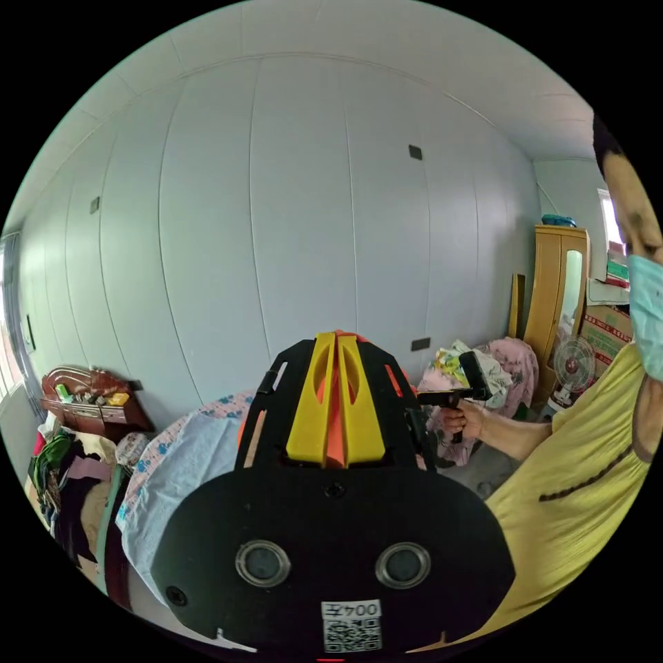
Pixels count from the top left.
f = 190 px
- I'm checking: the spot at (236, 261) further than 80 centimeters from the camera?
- yes
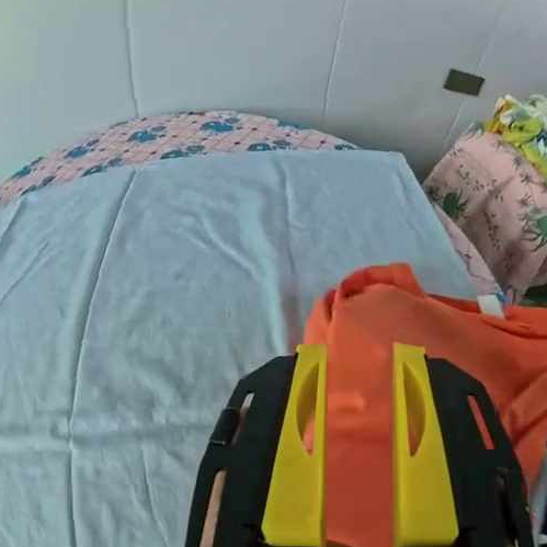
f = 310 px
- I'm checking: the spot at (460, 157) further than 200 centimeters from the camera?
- no
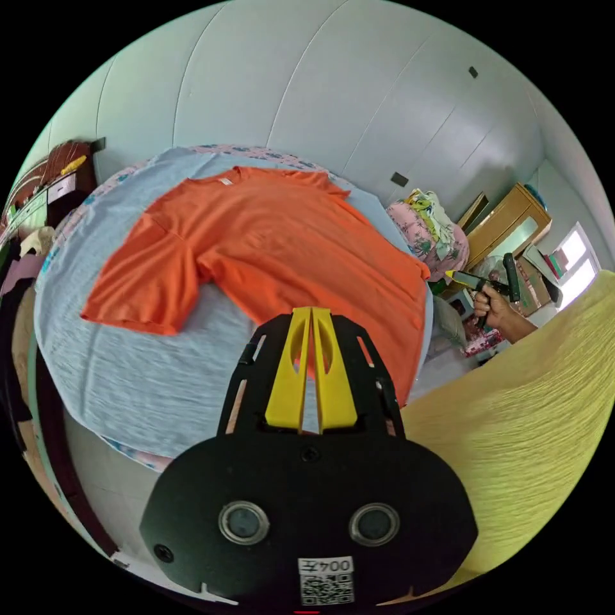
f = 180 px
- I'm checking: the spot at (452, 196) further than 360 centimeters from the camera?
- no
